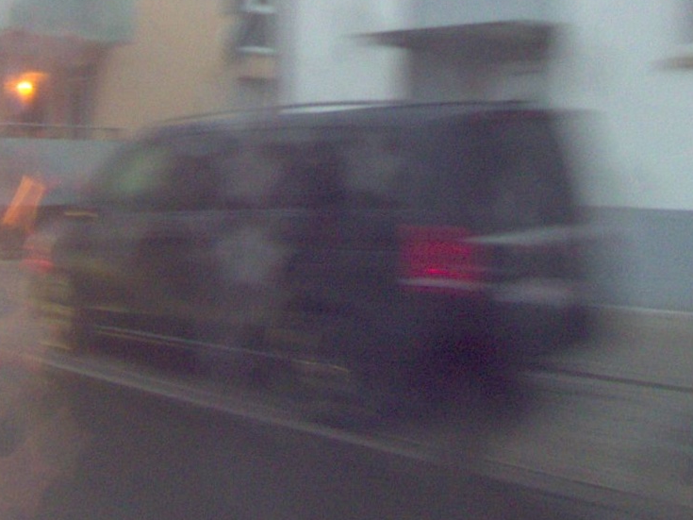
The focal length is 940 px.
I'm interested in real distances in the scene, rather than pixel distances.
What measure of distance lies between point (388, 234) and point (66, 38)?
1223 centimetres

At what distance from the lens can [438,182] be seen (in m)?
5.00

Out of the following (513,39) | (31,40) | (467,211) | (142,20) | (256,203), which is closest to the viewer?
(467,211)

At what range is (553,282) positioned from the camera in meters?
5.74

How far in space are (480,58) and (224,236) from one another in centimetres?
533

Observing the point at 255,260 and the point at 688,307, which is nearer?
the point at 255,260

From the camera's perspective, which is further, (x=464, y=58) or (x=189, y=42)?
(x=189, y=42)

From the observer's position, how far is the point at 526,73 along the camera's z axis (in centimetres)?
1028

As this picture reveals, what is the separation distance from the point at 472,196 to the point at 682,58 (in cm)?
501

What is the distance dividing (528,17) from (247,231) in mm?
5329

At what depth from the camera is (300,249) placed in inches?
224

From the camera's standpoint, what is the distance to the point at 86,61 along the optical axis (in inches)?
697

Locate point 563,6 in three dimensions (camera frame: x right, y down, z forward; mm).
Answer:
(2287, -2595, 9798)

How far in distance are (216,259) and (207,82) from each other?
13.7 m

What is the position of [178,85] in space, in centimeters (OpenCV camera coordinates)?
(-340, -342, 1866)

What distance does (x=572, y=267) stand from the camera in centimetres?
573

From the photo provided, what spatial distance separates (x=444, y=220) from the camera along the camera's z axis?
5.00 meters

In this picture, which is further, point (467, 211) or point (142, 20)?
point (142, 20)

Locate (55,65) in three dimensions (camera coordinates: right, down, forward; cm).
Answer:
(-598, -387, 1880)

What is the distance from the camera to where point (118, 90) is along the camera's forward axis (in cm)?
1753

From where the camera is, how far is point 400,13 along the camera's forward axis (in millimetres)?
10967

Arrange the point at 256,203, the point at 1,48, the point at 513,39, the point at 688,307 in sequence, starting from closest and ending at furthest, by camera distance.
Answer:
the point at 256,203, the point at 688,307, the point at 513,39, the point at 1,48

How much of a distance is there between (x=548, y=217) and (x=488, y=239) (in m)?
0.49
